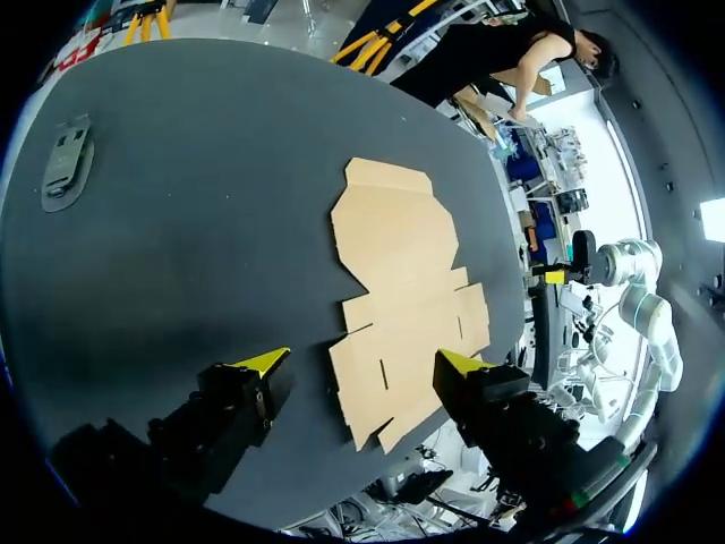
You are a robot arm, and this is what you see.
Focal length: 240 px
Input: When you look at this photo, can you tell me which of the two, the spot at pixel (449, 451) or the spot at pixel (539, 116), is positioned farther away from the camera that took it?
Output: spot at pixel (539, 116)
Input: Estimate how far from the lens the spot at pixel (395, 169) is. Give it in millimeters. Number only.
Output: 351
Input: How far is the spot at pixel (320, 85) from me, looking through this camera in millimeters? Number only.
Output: 290
